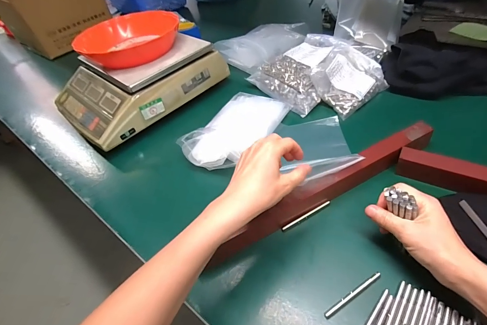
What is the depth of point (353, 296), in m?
0.303
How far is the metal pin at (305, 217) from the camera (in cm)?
38.5
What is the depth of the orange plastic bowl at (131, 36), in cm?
60.4
